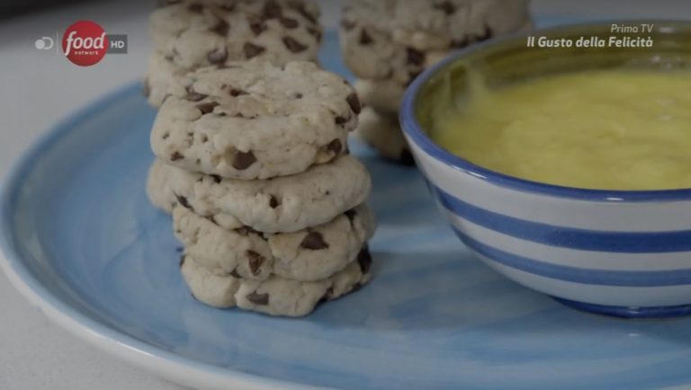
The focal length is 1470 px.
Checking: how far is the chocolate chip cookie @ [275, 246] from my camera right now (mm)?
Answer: 466 millimetres.
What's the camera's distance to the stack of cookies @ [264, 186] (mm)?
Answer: 459 millimetres.
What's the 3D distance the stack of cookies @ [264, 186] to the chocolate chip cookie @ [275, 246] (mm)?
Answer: 20 millimetres.
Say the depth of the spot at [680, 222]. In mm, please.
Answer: 424 millimetres.
